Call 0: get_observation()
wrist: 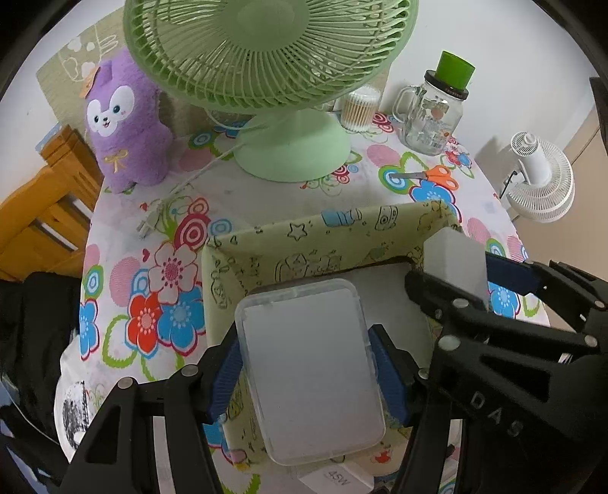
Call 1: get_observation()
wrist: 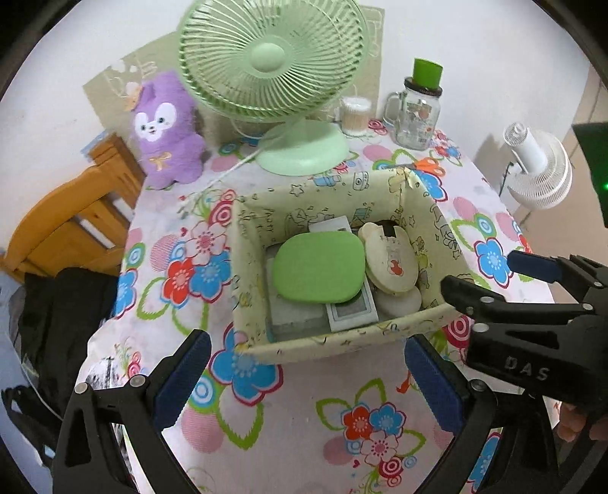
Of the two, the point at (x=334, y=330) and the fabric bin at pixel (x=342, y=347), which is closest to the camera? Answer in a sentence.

That would be the fabric bin at pixel (x=342, y=347).

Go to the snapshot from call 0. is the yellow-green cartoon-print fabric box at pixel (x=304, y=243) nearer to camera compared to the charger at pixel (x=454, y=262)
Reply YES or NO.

NO

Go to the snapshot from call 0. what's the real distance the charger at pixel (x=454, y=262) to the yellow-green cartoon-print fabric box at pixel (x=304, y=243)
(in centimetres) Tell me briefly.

roughly 9.9 centimetres

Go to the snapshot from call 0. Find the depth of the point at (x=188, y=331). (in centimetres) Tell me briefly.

Roughly 21.1 centimetres.

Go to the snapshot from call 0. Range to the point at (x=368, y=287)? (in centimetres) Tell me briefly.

Roughly 22.9 centimetres from the viewpoint.

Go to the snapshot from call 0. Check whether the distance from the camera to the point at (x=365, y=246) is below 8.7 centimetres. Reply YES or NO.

NO

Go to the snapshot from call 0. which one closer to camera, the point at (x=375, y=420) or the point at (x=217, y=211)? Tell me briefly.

The point at (x=375, y=420).

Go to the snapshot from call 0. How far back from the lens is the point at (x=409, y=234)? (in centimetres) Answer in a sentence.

I'd estimate 18.4 centimetres.

